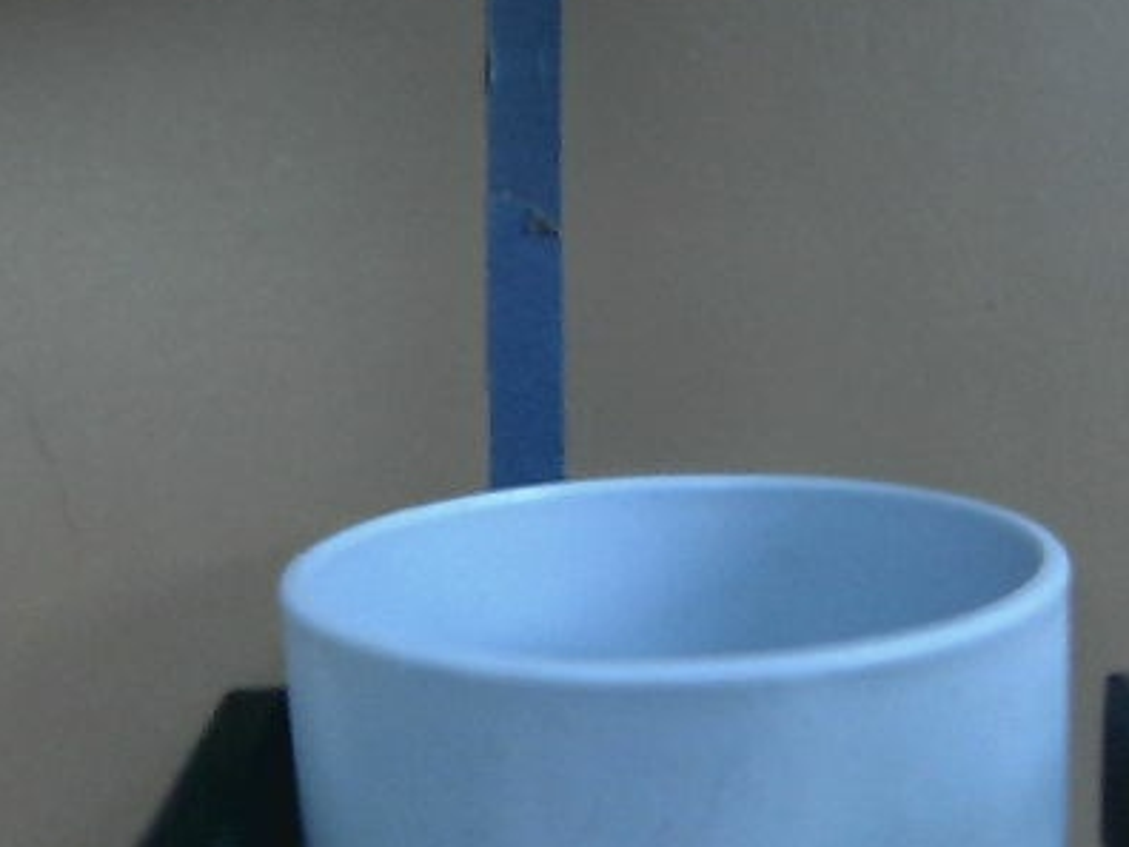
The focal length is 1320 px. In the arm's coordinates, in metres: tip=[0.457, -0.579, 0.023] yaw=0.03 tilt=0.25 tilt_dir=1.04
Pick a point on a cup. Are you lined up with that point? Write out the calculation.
Cup: at (674, 720)
Spot straight below the gripper: (691, 712)
Offset right in the image ~ -0.011 m
Offset up in the image ~ 0.011 m
Image right, in the arm's axes = (cos(yaw), sin(yaw)) = (cos(0.03), sin(0.03)) = (1.000, 0.030)
Image up, in the arm's axes = (-sin(yaw), cos(yaw)) = (-0.030, 1.000)
Move = offset right * image right + offset up * image up = -0.011 * (1.000, 0.030) + 0.011 * (-0.030, 1.000) = (-0.011, 0.011) m
Goal = tip + move = (0.457, -0.579) + (-0.011, 0.011) = (0.446, -0.568) m
Length of the move = sqrt((-0.011)**2 + 0.011**2) = 0.016 m
Lined up (within 0.02 m)? 0.016 < 0.02, so yes
